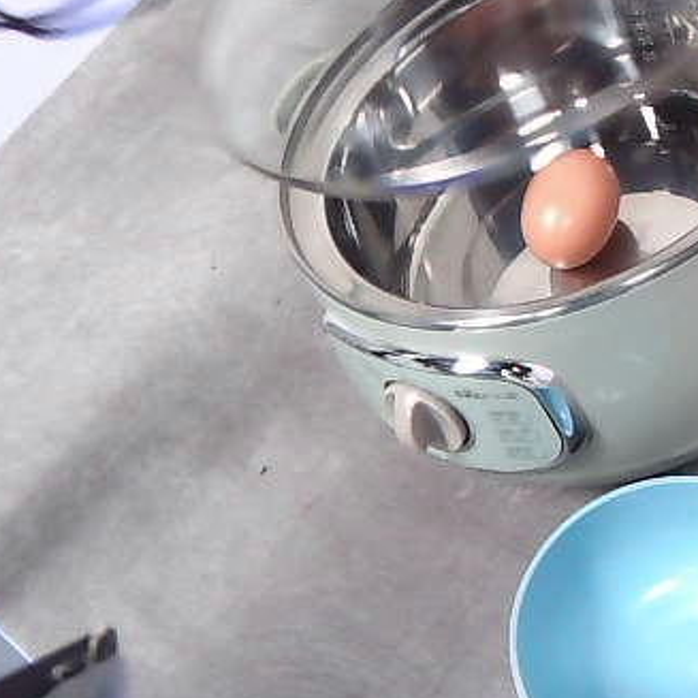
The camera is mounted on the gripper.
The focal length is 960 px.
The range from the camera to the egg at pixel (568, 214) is 0.424 m.
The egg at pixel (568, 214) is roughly 0.043 m across.
